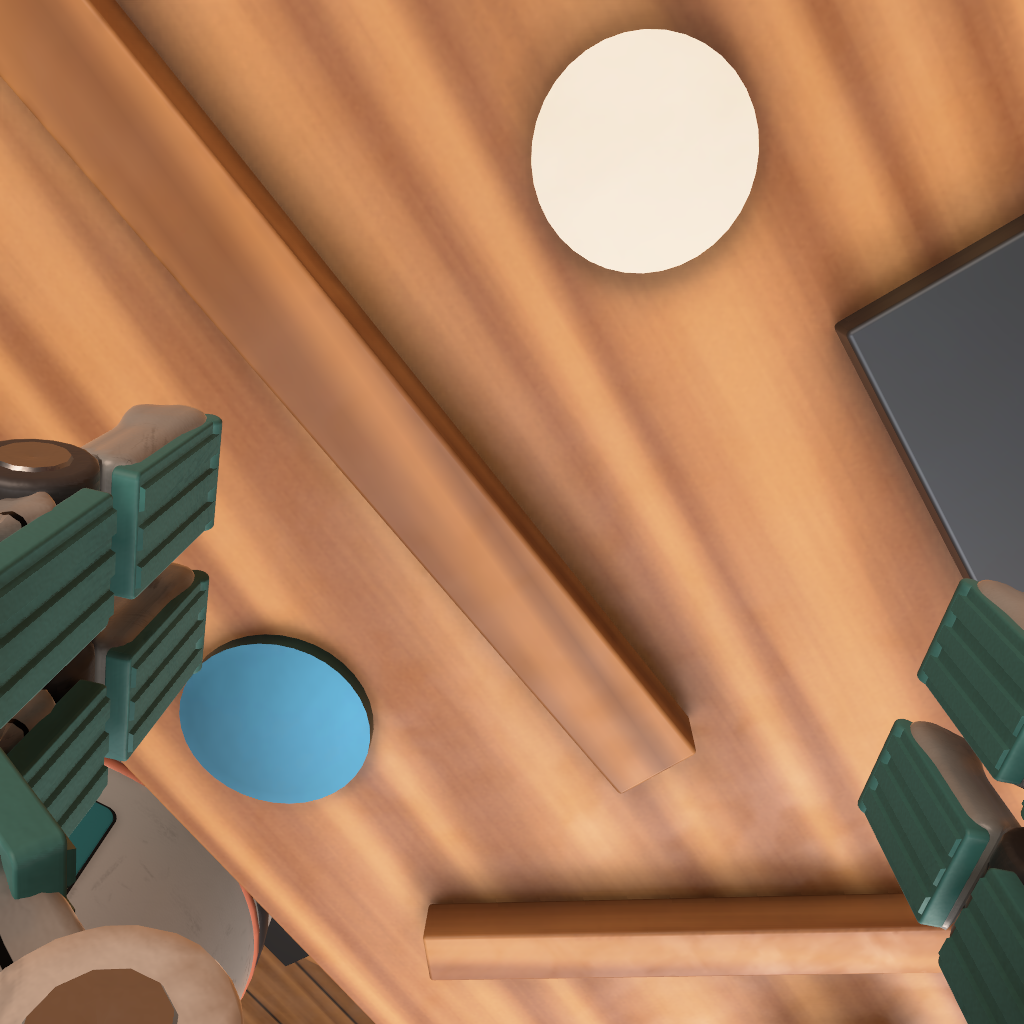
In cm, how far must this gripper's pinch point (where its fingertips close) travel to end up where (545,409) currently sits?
20.1

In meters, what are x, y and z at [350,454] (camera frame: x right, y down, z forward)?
(-0.060, -0.021, 0.324)

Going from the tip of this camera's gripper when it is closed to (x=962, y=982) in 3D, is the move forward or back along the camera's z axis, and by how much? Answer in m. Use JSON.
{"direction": "back", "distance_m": 0.028}

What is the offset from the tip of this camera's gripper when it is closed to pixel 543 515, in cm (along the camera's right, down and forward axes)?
(0.4, -1.7, 21.0)

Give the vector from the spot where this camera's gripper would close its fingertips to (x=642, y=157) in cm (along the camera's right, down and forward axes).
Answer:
(3.5, -13.8, 14.4)

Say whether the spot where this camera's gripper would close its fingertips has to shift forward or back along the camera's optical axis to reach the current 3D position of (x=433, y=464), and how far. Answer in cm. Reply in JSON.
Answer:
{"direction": "forward", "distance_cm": 17.6}

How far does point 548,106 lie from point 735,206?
7.1 centimetres

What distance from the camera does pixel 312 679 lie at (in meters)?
0.385

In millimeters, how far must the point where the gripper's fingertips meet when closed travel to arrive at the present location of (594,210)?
196

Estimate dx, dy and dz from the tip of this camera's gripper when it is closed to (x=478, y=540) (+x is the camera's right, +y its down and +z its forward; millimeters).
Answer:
(-22, -8, 187)

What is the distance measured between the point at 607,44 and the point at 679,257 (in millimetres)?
72

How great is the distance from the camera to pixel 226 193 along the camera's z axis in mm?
290

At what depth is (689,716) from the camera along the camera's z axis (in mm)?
391

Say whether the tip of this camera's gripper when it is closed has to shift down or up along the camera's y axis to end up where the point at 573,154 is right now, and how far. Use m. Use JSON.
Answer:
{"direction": "up", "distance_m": 0.139}

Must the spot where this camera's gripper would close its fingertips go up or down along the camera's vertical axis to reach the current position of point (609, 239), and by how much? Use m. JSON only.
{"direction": "up", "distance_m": 0.114}

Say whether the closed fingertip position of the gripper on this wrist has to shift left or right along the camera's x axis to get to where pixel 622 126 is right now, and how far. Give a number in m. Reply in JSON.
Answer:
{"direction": "right", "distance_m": 0.028}

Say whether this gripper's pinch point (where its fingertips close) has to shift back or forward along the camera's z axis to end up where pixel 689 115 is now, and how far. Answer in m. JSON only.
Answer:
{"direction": "forward", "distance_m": 0.139}

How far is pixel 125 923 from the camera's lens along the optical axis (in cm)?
47.0

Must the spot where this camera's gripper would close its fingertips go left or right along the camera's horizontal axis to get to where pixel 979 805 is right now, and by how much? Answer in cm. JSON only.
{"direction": "right", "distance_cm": 6.2}

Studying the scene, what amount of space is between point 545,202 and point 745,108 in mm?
71
